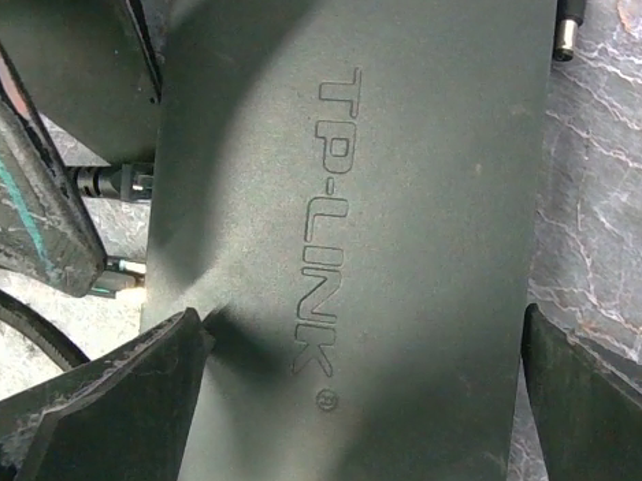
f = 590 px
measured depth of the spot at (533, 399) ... 13.7 cm.
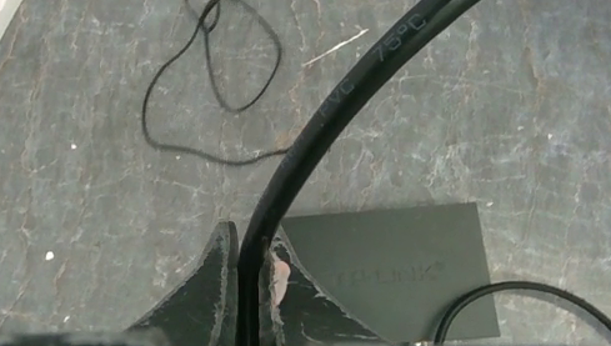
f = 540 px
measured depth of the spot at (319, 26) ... 50.1 cm.
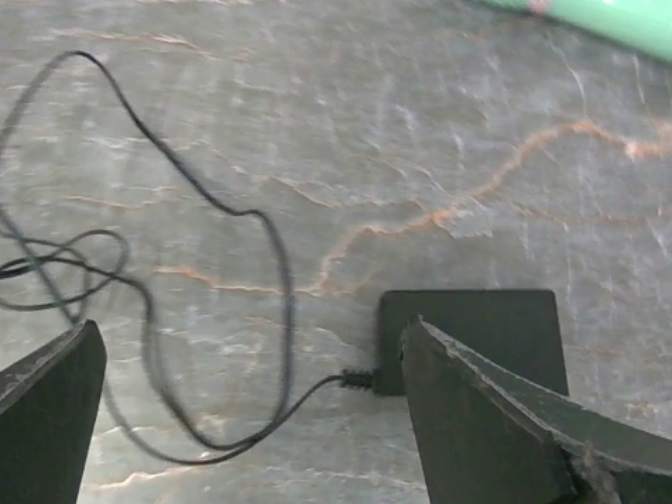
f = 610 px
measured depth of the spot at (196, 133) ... 30.4 cm.
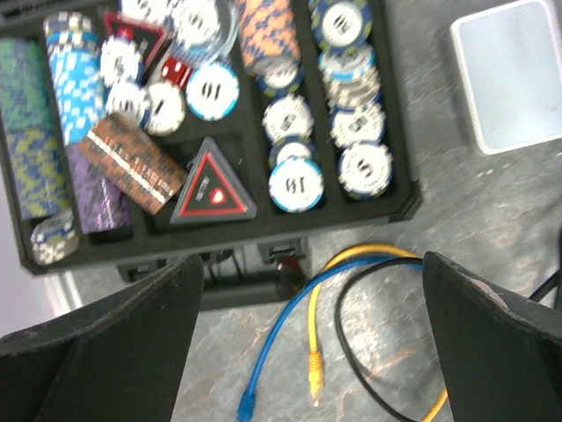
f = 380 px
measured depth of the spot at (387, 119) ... 26.3 cm.
